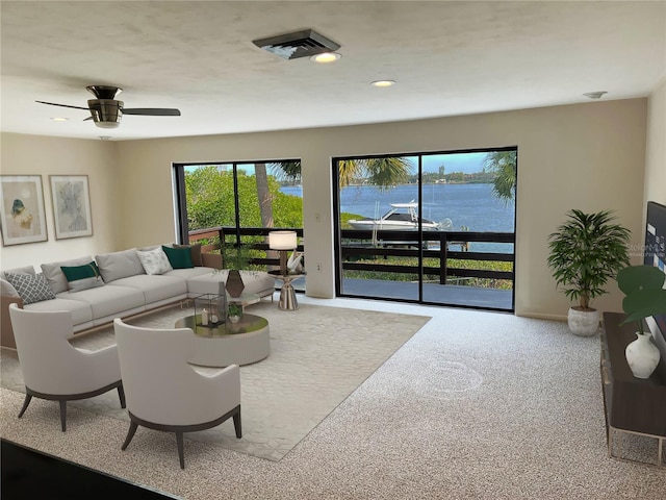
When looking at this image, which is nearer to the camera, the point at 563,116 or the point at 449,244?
the point at 563,116

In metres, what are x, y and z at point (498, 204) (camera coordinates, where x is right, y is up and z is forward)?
(2.15, 0.59, 6.28)

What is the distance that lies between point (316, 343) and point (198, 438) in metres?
2.12

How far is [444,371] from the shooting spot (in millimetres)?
4422

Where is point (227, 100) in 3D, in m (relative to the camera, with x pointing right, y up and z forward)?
(-1.00, 1.41, 4.59)

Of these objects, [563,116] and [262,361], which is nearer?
[262,361]

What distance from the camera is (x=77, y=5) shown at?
6.98ft

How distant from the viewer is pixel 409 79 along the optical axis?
12.6ft

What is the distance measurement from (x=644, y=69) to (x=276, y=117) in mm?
3730

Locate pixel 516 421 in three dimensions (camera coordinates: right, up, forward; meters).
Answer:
(1.31, -1.22, 3.47)

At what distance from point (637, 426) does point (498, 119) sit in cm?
405

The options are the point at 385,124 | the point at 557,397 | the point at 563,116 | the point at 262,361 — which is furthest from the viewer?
the point at 385,124

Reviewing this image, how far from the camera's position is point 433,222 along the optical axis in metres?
6.74

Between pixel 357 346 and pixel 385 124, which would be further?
pixel 385 124

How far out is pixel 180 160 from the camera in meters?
8.17

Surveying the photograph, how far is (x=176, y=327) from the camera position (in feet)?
15.6

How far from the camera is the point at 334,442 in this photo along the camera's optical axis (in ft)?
10.6

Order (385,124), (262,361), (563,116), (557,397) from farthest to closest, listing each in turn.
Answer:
1. (385,124)
2. (563,116)
3. (262,361)
4. (557,397)

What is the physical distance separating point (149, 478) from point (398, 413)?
69.1 inches

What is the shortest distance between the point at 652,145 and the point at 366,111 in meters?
2.92

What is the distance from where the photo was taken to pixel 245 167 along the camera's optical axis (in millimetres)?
7953

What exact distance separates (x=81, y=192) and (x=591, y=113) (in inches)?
292

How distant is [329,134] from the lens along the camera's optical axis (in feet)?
23.1
